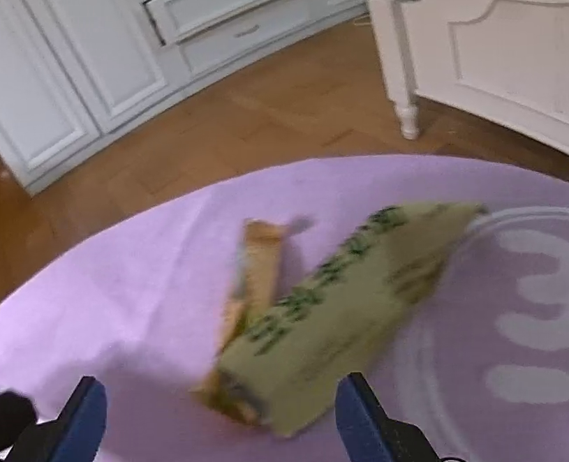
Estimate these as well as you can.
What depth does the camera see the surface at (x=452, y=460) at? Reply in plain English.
Maybe 0.08 metres.
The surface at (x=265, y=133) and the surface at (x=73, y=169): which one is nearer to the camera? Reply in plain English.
The surface at (x=265, y=133) is closer to the camera.
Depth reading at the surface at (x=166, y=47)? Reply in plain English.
Roughly 1.81 metres.
